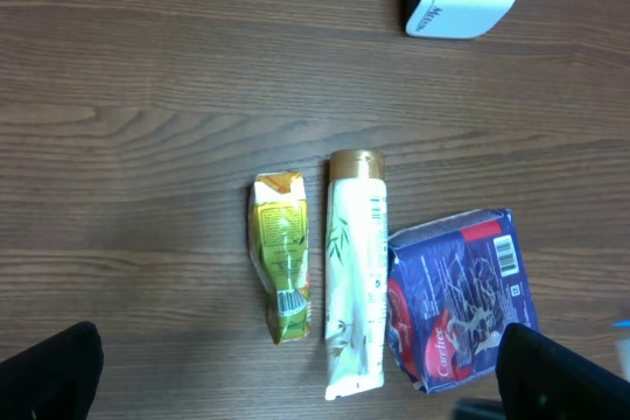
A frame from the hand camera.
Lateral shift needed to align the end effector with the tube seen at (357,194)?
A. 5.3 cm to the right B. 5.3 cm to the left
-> A. 5.3 cm to the right
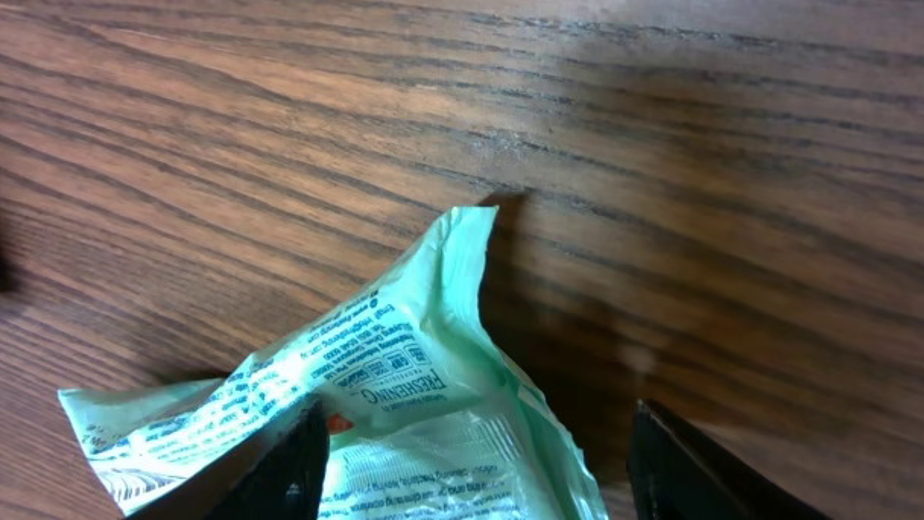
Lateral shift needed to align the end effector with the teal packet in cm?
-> 0.4 cm to the left
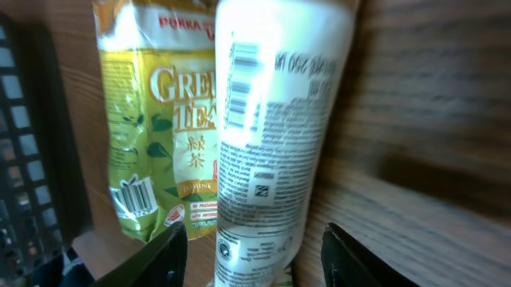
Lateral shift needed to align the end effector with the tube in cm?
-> 0.8 cm to the right
